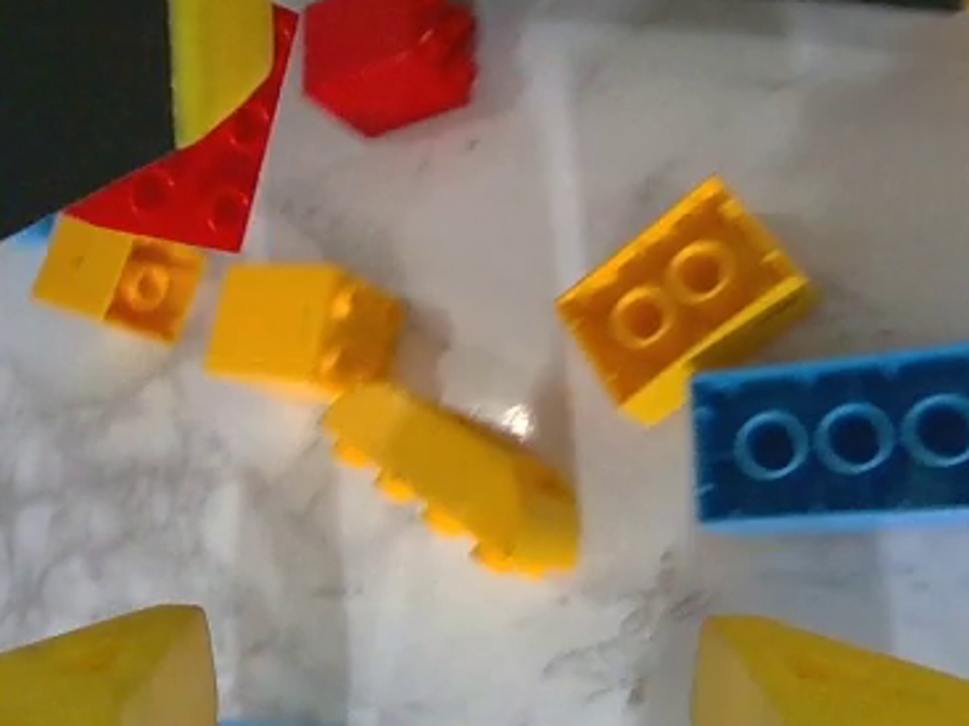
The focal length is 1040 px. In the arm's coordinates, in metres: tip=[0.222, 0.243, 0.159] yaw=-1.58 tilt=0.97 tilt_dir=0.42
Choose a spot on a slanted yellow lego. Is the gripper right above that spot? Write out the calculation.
Slanted yellow lego: at (452, 476)
Where the gripper would land: (833, 700)
Error right in the image ≈ -0.068 m
Error up in the image ≈ 0.045 m
Image right, in the arm's axes = (cos(yaw), sin(yaw)) = (cos(-1.58), sin(-1.58)) = (-0.009, -1.000)
Image up, in the arm's axes = (-sin(yaw), cos(yaw)) = (1.000, -0.009)
Move = error right · image right + error up · image up = -0.068 · (-0.009, -1.000) + 0.045 · (1.000, -0.009) = (0.046, 0.068) m
Target = tip + move = (0.222, 0.243) + (0.046, 0.068) = (0.268, 0.311) m
Distance to move = √(0.046² + 0.068²) = 0.082 m
Lined up (within 0.02 m)? 0.082 ≥ 0.02, so no
